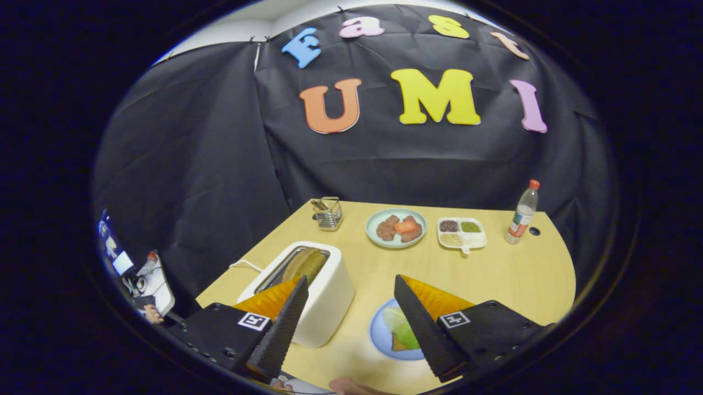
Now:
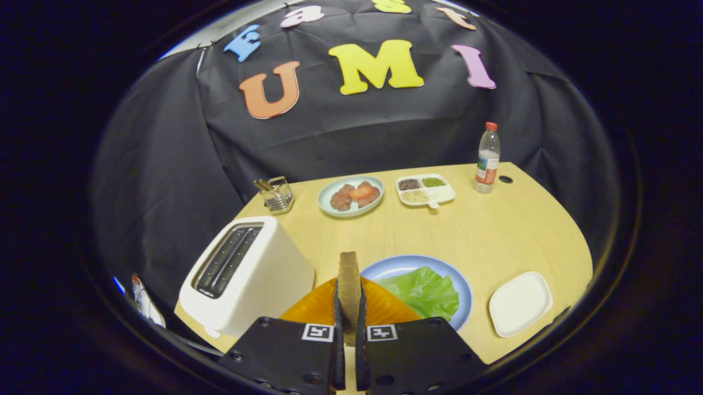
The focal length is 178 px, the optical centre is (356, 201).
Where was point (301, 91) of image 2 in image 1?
[361, 112]
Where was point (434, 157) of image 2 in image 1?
[476, 196]
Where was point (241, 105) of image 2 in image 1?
[300, 114]
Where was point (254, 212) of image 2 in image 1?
[303, 223]
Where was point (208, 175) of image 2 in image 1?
[257, 176]
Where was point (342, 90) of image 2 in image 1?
[402, 118]
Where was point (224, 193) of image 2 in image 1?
[273, 196]
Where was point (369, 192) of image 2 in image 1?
[413, 228]
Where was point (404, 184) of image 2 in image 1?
[445, 225]
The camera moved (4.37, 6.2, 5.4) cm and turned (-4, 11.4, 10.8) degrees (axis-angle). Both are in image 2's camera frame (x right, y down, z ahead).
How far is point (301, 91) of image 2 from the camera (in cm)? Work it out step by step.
Same point in image 1: (361, 112)
Lens distortion: too large to triangulate
Depth ≈ 58.4 cm
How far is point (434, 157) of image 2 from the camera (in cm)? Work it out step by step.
Same point in image 1: (476, 196)
Lens distortion: too large to triangulate
Depth ≈ 72.3 cm
